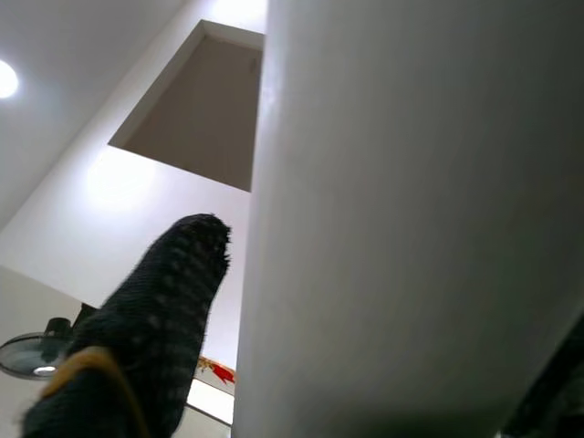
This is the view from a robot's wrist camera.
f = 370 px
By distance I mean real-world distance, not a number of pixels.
Q: What is the distance between the spot at pixel <528, 273> and the spot at pixel <154, 278>, measured point to point?
A: About 60 millimetres, straight-line.
Q: how far is it the spot at pixel <265, 400> to the spot at pixel <207, 270>
A: About 28 millimetres apart.
Q: What's the camera depth reading for the spot at pixel <555, 406>?
A: I'd estimate 61 millimetres.
Q: Depth reading at the spot at pixel <528, 273>?
A: 53 millimetres from the camera.
Q: From this vantage point, how far off is the spot at pixel <265, 400>?
A: I'd estimate 65 millimetres.
Q: Could you estimate how far the spot at pixel <537, 282> is from the camera?
A: About 54 millimetres.
